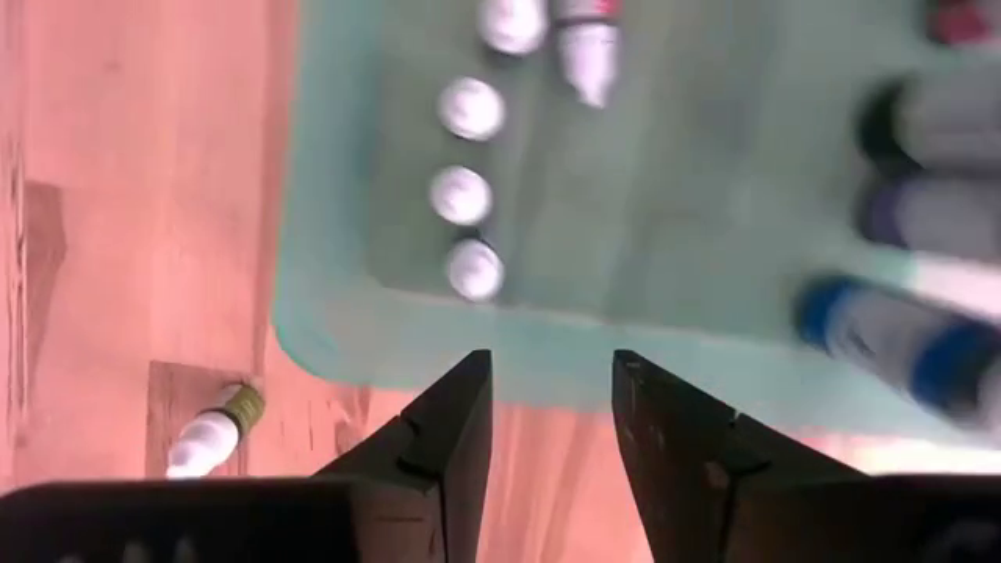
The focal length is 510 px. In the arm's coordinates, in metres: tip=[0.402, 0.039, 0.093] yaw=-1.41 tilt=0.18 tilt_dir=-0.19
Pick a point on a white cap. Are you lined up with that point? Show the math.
White cap: pixel (471, 103)
Spot straight below the gripper: (517, 284)
Error right in the image: about -0.017 m
Error up in the image: about 0.062 m
Image right, in the arm's axes = (cos(yaw), sin(yaw)) = (cos(-1.41), sin(-1.41)) = (0.160, -0.987)
Image up, in the arm's axes = (-sin(yaw), cos(yaw)) = (0.987, 0.160)
Move = error right * image right + error up * image up = -0.017 * (0.160, -0.987) + 0.062 * (0.987, 0.160) = (0.058, 0.027) m
Target = tip + move = (0.402, 0.039) + (0.058, 0.027) = (0.460, 0.066) m
Distance to move = sqrt(0.058^2 + 0.027^2) = 0.064 m
Lined up (within 0.02 m)? 0.064 >= 0.02, so no
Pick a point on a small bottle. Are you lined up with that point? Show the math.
Small bottle: pixel (929, 213)
Spot straight below the gripper: (517, 284)
Error right in the image: about 0.142 m
Error up in the image: about 0.030 m
Image right, in the arm's axes = (cos(yaw), sin(yaw)) = (cos(-1.41), sin(-1.41)) = (0.160, -0.987)
Image up, in the arm's axes = (-sin(yaw), cos(yaw)) = (0.987, 0.160)
Move = error right * image right + error up * image up = 0.142 * (0.160, -0.987) + 0.030 * (0.987, 0.160) = (0.052, -0.135) m
Target = tip + move = (0.402, 0.039) + (0.052, -0.135) = (0.454, -0.096) m
Distance to move = sqrt(0.052^2 + (-0.135)^2) = 0.145 m
Lined up (within 0.02 m)? 0.145 >= 0.02, so no
